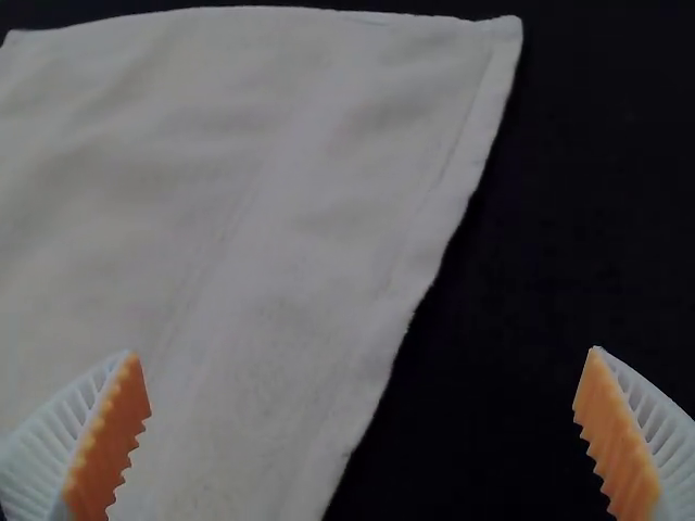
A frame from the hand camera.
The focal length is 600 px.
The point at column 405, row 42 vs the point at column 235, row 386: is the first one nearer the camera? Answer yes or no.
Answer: No
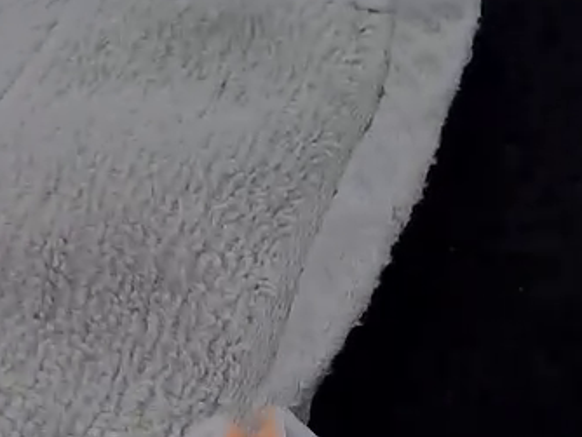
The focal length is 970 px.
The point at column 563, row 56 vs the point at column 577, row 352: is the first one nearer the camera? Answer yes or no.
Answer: No
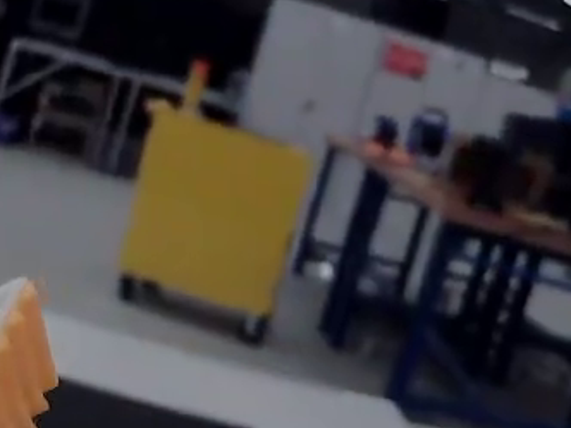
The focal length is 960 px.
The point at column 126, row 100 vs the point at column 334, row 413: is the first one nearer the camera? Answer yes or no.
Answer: No
